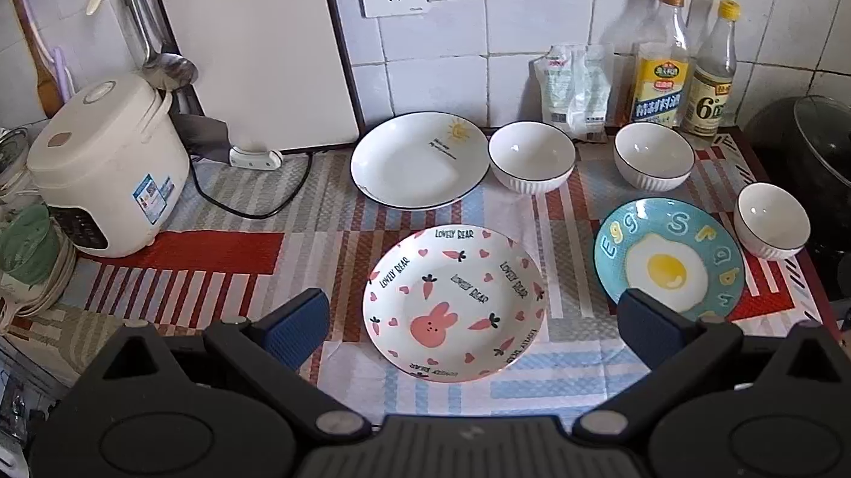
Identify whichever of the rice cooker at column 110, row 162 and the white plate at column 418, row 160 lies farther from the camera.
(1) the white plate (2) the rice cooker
1
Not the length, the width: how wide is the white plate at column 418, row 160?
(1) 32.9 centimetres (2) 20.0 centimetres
2
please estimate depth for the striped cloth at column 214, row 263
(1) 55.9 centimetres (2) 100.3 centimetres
1
